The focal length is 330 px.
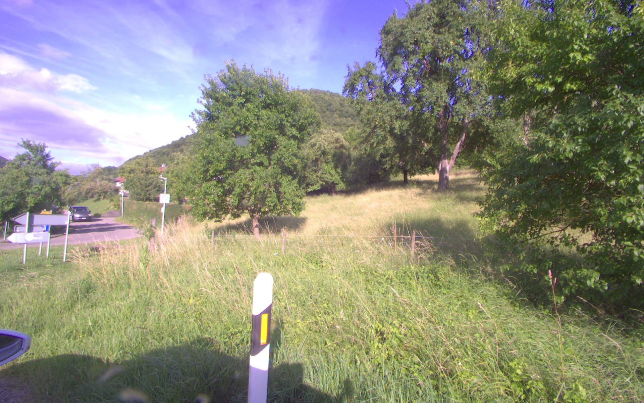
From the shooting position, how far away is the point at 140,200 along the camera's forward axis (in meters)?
46.9

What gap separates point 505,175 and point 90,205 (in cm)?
7281

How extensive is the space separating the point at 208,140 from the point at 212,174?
1.36m

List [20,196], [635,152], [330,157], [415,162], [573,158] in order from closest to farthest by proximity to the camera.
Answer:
1. [635,152]
2. [573,158]
3. [20,196]
4. [415,162]
5. [330,157]

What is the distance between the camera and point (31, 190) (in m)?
22.0

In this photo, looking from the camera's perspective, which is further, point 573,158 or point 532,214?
point 532,214

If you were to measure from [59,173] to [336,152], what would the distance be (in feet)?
80.0

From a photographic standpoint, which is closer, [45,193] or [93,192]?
[45,193]

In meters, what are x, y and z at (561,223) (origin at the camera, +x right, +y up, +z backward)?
(4.38, -0.27, -6.03)

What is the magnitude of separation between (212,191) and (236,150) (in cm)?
185

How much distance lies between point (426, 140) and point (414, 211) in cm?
1406

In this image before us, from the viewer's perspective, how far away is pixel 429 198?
22547 millimetres

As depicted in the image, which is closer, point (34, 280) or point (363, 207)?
point (34, 280)

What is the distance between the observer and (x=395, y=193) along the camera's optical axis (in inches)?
1129

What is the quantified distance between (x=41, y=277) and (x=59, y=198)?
20.9m

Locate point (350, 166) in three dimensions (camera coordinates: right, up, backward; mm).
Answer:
(3158, 4410, -36727)

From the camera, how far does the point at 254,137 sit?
14200 mm

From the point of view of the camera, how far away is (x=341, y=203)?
30.2 meters

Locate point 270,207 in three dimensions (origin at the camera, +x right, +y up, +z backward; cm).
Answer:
(-224, 2, -1428)

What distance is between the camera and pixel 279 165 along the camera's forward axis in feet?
52.5

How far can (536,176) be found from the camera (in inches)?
182

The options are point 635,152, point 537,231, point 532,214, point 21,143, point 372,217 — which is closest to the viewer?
point 635,152

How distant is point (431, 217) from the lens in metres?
15.6
